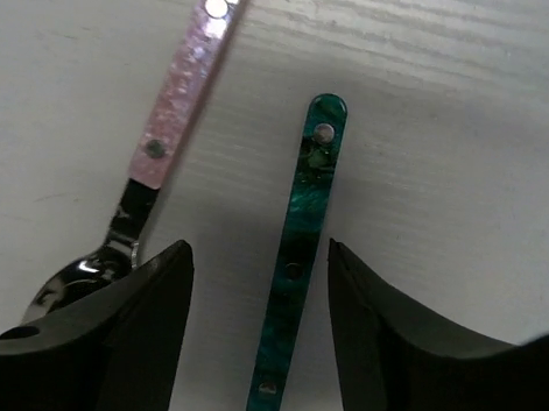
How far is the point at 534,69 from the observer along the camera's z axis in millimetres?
133

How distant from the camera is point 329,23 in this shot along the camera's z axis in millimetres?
135

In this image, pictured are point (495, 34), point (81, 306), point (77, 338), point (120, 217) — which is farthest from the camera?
point (120, 217)

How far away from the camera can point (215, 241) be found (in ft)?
0.521

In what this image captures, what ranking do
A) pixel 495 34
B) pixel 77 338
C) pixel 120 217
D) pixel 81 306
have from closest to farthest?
pixel 77 338 → pixel 81 306 → pixel 495 34 → pixel 120 217

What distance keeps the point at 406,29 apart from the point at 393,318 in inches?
3.52

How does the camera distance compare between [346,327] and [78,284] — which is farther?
[78,284]

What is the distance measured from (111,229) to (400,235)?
0.319 feet

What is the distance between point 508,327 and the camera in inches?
6.22

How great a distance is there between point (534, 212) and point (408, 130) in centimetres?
4.9

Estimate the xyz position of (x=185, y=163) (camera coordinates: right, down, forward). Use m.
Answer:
(-0.029, -0.014, 0.152)

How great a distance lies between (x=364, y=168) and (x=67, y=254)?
0.110 m

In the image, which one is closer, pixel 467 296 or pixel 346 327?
pixel 346 327

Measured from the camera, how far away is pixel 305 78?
0.140 meters

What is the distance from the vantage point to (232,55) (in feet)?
0.460

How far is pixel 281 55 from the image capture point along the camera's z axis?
5.48 inches

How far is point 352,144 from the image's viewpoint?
5.70 inches

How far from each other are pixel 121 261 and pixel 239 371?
6.1cm

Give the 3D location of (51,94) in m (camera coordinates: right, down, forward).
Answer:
(-0.073, -0.036, 0.149)

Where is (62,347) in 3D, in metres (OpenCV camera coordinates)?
(-0.030, 0.020, 0.064)

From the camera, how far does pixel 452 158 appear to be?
0.470ft

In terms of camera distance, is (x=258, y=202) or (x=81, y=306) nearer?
(x=81, y=306)

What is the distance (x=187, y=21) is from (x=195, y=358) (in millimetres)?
119
